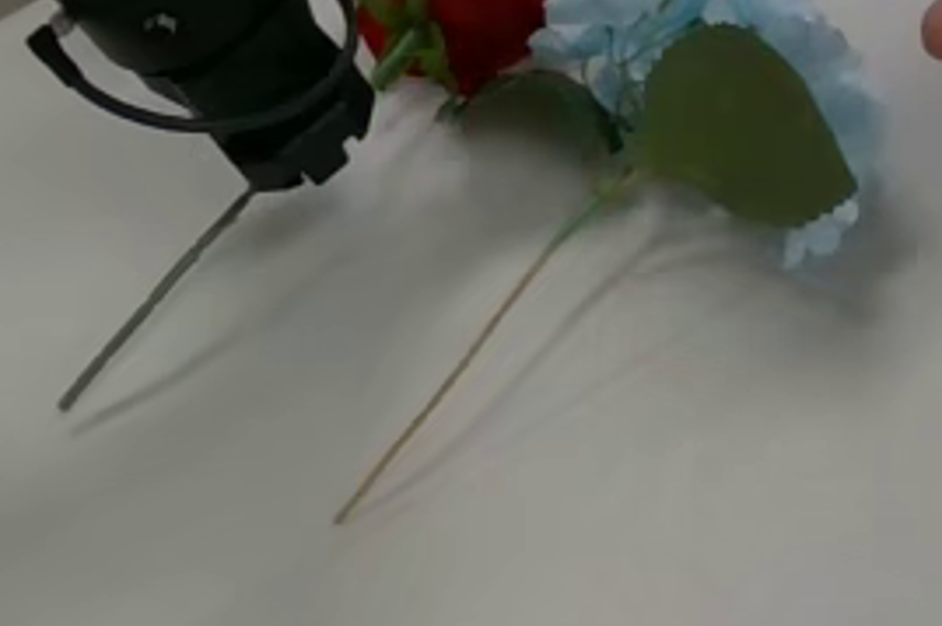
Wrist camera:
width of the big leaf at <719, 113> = 9 cm
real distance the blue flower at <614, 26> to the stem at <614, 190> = 7 cm
